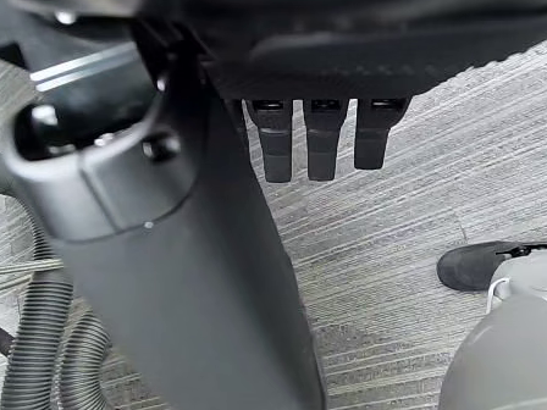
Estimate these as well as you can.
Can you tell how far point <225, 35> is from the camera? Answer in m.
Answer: About 0.054 meters
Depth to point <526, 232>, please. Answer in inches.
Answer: About 19.7 inches
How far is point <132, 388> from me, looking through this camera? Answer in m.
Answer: About 0.847 meters
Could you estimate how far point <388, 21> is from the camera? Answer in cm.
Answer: About 4.8 centimeters
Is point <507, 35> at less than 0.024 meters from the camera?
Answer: No
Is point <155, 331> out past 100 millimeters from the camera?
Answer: No
